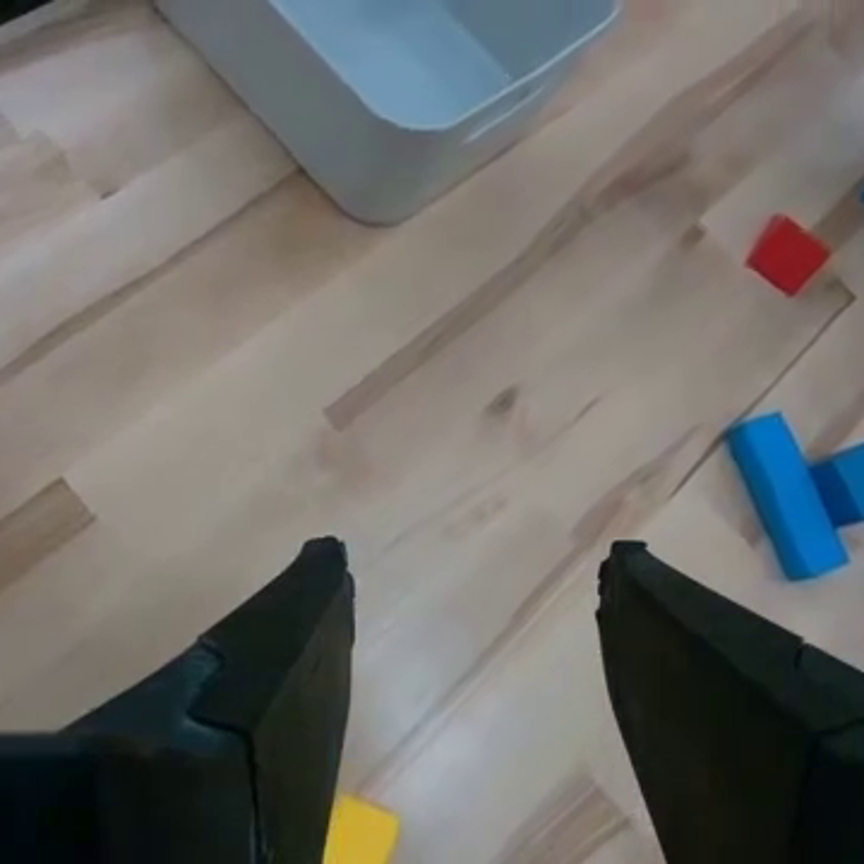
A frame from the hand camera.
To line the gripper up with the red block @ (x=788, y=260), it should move 7.4 inches right and 0.2 inches up.
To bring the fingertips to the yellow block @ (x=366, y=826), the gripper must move 1.0 inches left, 6.6 inches down and 4.5 inches forward.
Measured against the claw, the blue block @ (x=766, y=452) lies right.
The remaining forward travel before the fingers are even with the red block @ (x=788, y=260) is 12.4 inches.
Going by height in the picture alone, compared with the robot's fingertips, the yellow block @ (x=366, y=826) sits lower.
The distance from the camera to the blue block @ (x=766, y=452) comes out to 14.0 inches.
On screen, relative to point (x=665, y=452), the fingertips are lower.
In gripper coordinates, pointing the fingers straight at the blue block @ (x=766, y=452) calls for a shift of 6.1 inches right and 2.8 inches down.
